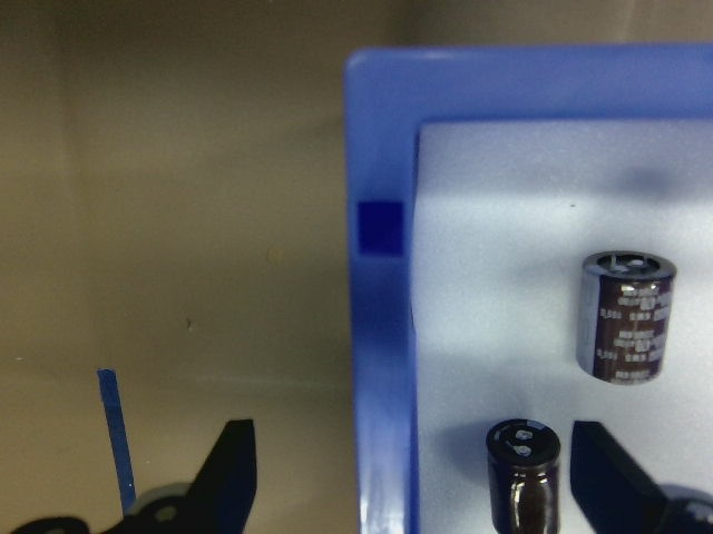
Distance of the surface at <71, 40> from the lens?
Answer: 21.7 centimetres.
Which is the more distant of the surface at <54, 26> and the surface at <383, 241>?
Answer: The surface at <54, 26>.
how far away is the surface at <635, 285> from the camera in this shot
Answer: 17.3 centimetres.
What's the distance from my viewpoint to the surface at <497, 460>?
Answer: 21.1 centimetres.
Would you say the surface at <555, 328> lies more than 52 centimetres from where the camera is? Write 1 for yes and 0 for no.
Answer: 0
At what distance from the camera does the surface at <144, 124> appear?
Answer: 22.7 centimetres.
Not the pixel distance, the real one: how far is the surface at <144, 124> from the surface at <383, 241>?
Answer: 17.8 centimetres.
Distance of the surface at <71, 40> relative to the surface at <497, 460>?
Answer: 25.0 centimetres.
